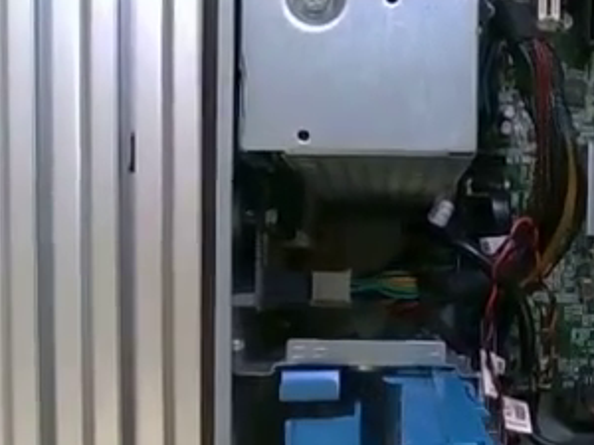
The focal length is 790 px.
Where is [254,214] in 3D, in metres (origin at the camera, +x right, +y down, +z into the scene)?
(-0.012, -0.002, 0.234)

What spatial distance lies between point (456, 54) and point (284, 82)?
0.150 feet

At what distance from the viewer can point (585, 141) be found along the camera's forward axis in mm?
343

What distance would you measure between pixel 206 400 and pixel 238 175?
18.7 cm

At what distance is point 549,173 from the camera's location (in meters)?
0.283

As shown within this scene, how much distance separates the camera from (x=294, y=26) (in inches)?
8.38

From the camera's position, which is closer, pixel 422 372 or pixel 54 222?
pixel 422 372

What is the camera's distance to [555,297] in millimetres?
341

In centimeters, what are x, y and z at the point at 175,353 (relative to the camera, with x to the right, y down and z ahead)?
(-5.7, 6.2, 37.4)

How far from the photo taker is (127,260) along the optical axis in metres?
0.380

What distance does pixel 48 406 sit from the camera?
376 millimetres

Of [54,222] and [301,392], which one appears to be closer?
[301,392]

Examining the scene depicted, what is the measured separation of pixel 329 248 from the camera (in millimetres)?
349

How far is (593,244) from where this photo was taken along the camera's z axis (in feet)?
1.118

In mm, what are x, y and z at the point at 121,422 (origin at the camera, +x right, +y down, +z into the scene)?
(-83, 95, 373)

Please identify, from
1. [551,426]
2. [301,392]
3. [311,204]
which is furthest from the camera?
[551,426]

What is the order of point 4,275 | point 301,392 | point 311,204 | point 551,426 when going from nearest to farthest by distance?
point 301,392
point 311,204
point 551,426
point 4,275

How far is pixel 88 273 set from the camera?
1.248 ft

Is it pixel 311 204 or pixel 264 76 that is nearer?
pixel 264 76

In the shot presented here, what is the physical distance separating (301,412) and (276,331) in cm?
3.3

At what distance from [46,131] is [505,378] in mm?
241

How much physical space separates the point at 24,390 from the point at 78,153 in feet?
0.378

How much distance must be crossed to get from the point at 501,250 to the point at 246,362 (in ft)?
0.397
